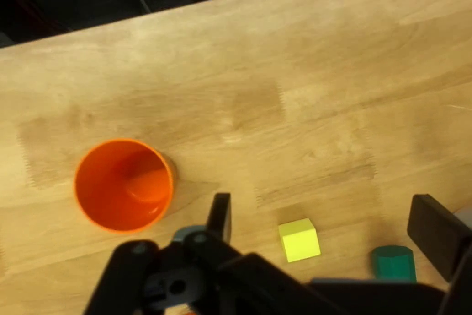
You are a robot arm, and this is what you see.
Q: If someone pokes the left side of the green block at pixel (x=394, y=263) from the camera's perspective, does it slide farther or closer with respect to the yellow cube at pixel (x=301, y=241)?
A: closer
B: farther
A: B
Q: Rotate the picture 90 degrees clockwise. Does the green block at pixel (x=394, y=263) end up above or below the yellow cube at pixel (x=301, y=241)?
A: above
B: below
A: B
